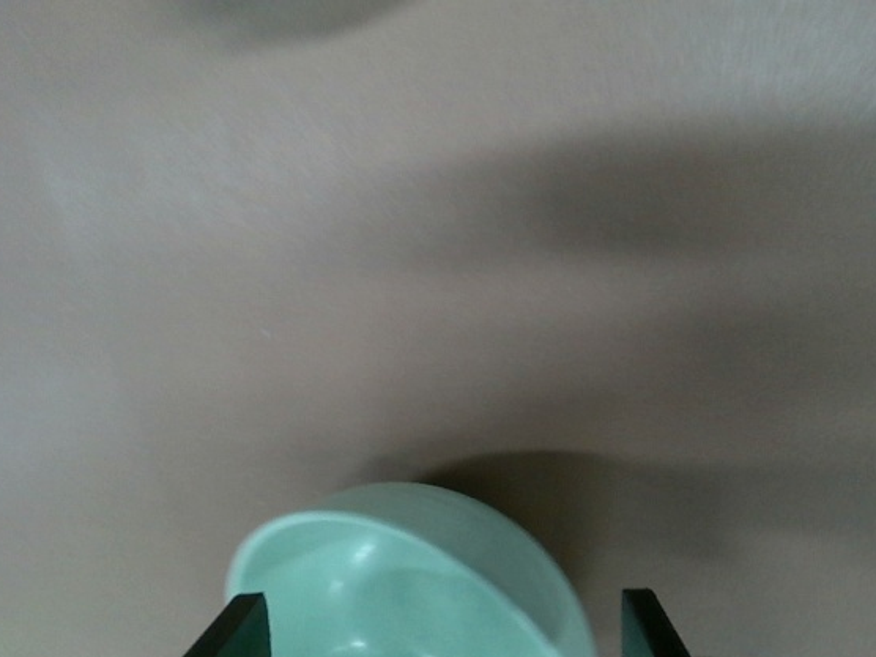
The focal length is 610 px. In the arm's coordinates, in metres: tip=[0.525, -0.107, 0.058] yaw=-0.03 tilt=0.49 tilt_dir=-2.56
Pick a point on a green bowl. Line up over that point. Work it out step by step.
Green bowl: pixel (405, 631)
Spot straight below the gripper: (521, 492)
Gap right in the image: about -0.048 m
Gap up in the image: about -0.075 m
Image right, in the arm's axes = (cos(yaw), sin(yaw)) = (cos(-0.03), sin(-0.03)) = (1.000, -0.030)
Image up, in the arm's axes = (-sin(yaw), cos(yaw)) = (0.030, 1.000)
Move = gap right * image right + gap up * image up = -0.048 * (1.000, -0.030) + (-0.075) * (0.030, 1.000) = (-0.050, -0.074) m
Goal = tip + move = (0.525, -0.107) + (-0.050, -0.074) = (0.475, -0.181) m
Length of the move = sqrt((-0.050)^2 + (-0.074)^2) = 0.089 m
Lined up already (within 0.02 m)? 0.089 >= 0.02, so no
